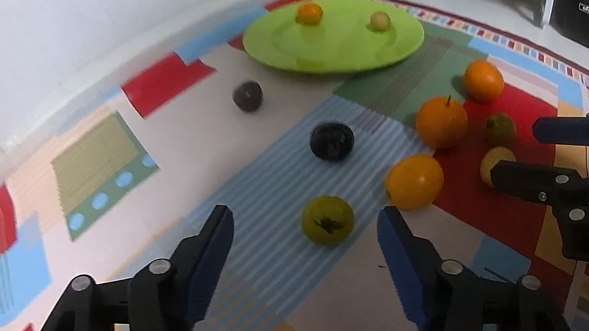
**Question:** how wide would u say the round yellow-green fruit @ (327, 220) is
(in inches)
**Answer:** That'd be about 1.2 in.

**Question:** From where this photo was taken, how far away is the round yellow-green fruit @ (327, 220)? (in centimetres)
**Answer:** Approximately 14.8 cm.

